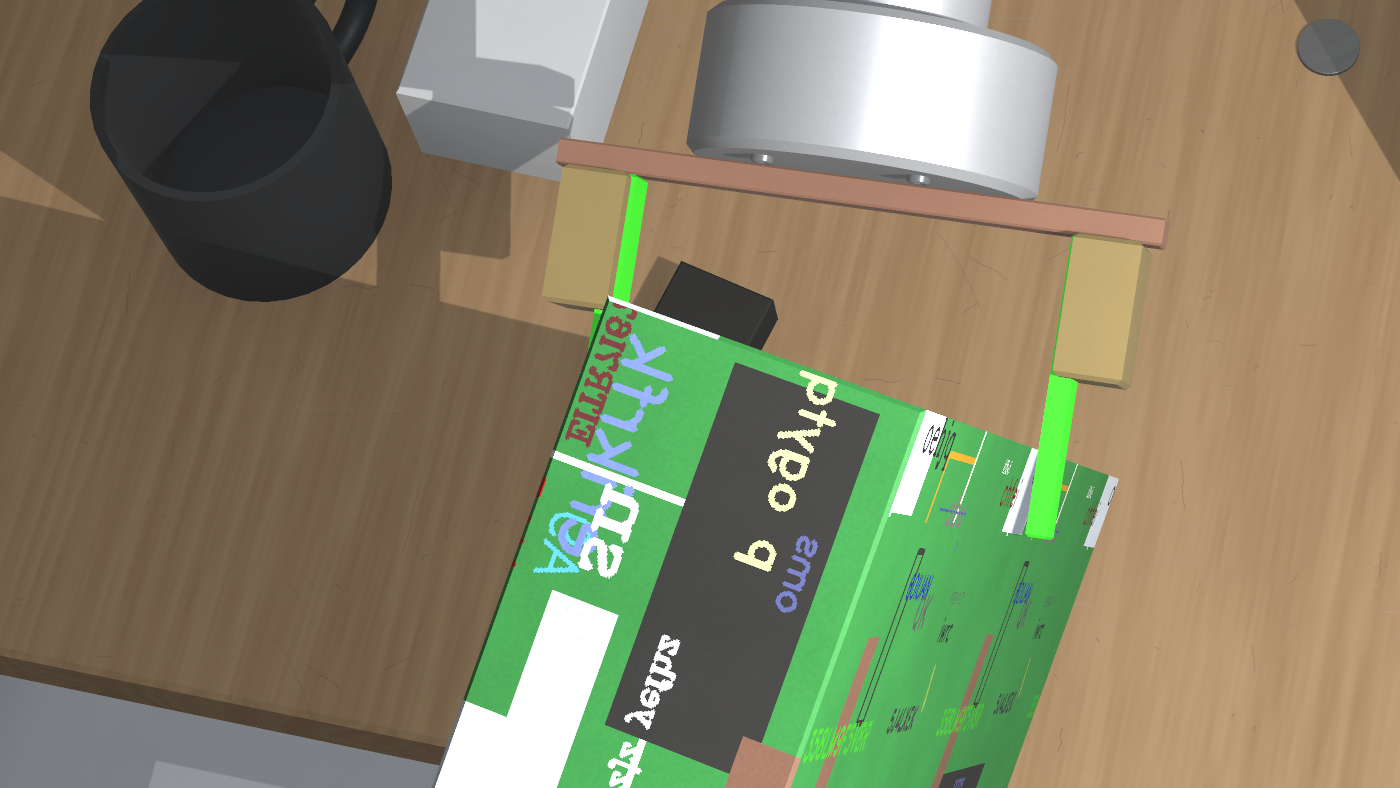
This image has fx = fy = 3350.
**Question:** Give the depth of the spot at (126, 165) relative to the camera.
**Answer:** 101.1 cm

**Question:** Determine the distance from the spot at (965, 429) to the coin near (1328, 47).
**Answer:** 48.4 cm

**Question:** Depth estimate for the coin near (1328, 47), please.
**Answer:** 106.2 cm

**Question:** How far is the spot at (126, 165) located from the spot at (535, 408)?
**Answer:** 14.7 cm

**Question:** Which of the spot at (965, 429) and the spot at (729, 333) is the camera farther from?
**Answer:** the spot at (729, 333)

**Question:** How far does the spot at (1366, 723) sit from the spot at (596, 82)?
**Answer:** 30.9 cm

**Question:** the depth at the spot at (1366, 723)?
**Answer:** 98.2 cm

